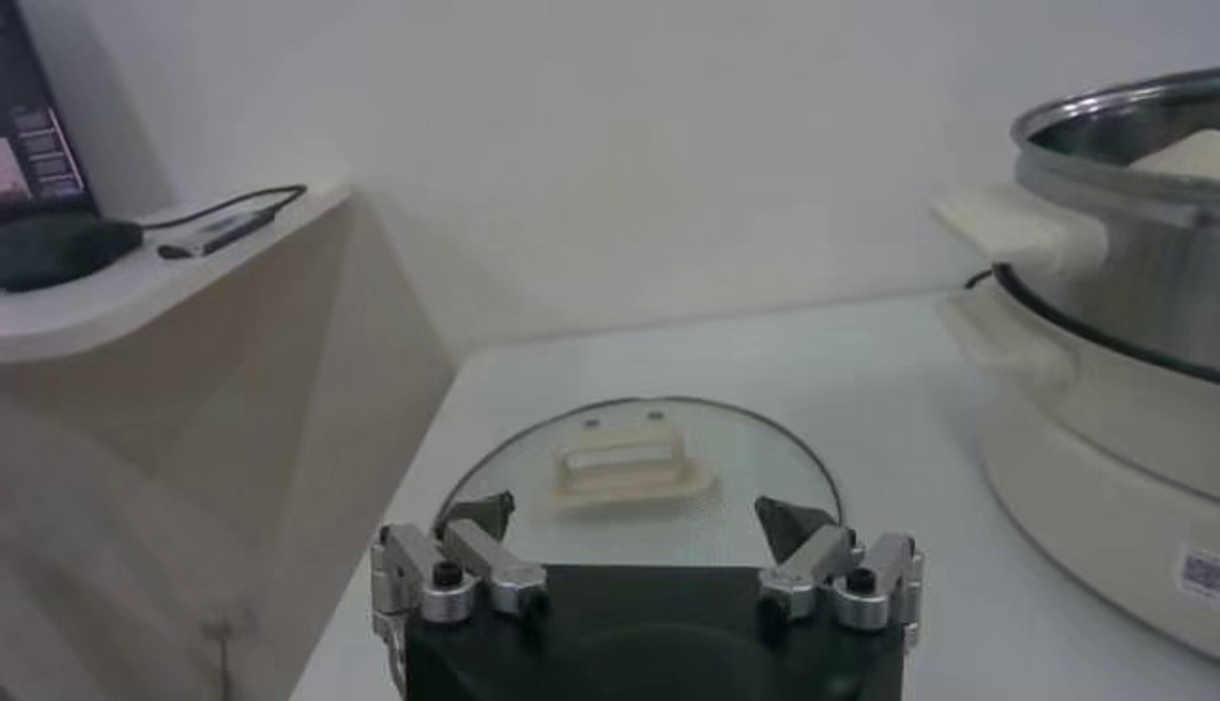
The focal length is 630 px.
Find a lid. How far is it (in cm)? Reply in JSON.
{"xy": [637, 475], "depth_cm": 40.5}
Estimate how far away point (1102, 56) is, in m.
0.533
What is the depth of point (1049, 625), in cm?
31.4
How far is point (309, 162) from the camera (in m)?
0.627
